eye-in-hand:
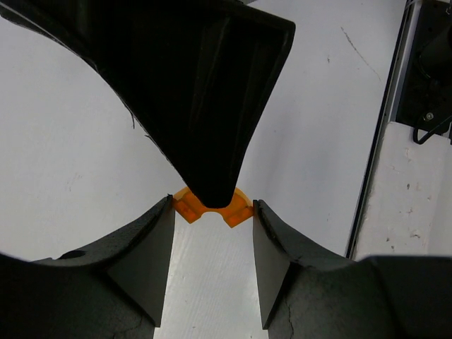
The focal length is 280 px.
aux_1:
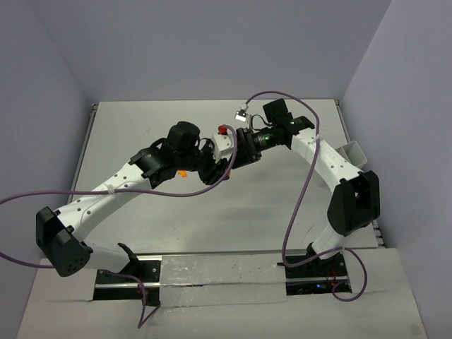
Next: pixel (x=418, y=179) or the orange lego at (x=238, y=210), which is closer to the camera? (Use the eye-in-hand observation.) orange lego at (x=238, y=210)
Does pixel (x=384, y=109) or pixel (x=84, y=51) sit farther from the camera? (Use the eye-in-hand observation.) pixel (x=384, y=109)
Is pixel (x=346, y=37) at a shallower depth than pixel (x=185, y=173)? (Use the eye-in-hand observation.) No.
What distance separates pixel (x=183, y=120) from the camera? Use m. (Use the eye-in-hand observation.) 0.102
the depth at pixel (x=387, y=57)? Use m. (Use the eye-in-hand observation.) 0.405
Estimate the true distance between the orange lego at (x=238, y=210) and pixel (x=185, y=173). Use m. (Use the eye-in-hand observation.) 0.045
